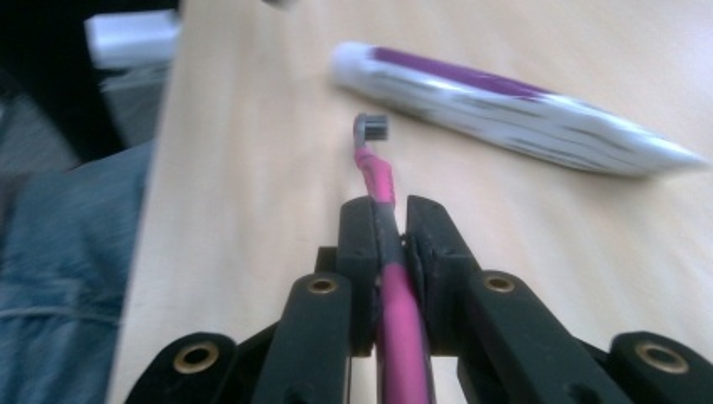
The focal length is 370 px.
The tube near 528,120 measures 3.4 cm across.
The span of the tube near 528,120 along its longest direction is 19.3 cm.
